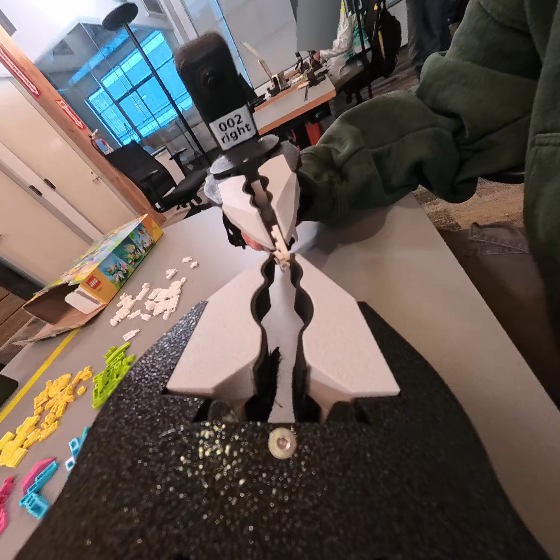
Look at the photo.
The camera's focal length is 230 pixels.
Please compute the straight-line distance between the surface at [35, 72] and the surface at [233, 400]. Answer in cm. A rough figure will do. Format: JSON
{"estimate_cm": 411}
I'm wondering how far the surface at [339, 310] is from the surface at [358, 270]. Answer in cm. A rough figure will do. Format: JSON
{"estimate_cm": 16}
depth of the surface at [233, 400]
Answer in cm. A rough figure will do. Format: JSON
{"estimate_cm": 7}
Estimate depth: the surface at [339, 310]. Answer in cm. A rough figure will do. Format: JSON
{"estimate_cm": 9}
Quick one: how much further out is the surface at [98, 249] than the surface at [358, 270]? Answer in cm. A rough figure will do. Format: JSON
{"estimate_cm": 31}
Is the surface at [355, 435] located more distant from the camera compared to the surface at [35, 72]? Format: JSON
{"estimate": false}
